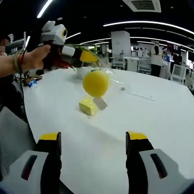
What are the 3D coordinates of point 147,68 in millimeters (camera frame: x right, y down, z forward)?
(1786, -978, 2526)

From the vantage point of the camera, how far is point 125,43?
4.40m

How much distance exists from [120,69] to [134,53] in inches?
104.71

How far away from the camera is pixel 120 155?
212 mm

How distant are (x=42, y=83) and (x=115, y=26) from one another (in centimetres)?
527.4

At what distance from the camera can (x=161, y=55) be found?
181.7 centimetres

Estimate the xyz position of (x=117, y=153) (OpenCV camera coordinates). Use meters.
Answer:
(0.064, 0.176, 0.220)

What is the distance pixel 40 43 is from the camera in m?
0.17

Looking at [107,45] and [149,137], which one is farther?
[107,45]

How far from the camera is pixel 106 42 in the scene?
492.5 centimetres

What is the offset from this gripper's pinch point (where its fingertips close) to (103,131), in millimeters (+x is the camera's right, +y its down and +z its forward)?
(20, 77, 176)

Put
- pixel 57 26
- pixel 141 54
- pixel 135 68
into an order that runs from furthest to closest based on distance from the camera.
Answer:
pixel 141 54 > pixel 135 68 > pixel 57 26

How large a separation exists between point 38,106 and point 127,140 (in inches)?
22.59

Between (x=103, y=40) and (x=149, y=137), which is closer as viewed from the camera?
(x=149, y=137)

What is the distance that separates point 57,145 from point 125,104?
414 mm

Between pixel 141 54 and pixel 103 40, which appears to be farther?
pixel 103 40

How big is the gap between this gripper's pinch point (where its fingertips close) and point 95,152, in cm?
15.9

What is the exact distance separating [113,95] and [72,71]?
1010 millimetres

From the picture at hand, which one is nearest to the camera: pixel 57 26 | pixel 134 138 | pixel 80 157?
pixel 134 138

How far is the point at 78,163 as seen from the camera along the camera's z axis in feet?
0.64

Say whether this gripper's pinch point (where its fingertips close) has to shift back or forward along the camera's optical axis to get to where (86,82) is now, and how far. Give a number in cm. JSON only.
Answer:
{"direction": "forward", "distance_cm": 11.0}

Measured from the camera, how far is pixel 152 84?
2.162 feet

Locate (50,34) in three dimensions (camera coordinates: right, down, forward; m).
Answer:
(-0.123, -0.171, 0.159)

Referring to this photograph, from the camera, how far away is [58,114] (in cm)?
40.0

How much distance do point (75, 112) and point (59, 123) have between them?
0.336 feet

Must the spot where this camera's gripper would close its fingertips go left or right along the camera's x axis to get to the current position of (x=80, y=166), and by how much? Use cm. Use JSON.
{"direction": "left", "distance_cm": 4.9}

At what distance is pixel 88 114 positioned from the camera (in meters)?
0.40
